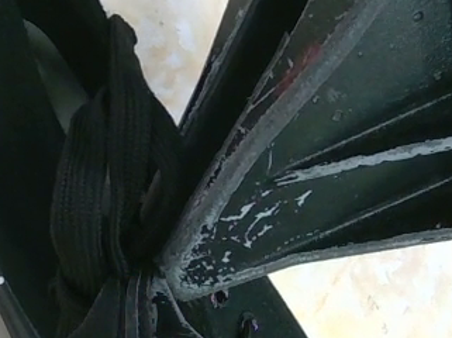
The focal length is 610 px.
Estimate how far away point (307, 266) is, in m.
0.262
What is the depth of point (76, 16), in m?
0.163
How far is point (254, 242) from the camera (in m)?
0.133
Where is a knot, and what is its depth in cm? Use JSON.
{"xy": [116, 193], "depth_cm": 13.8}
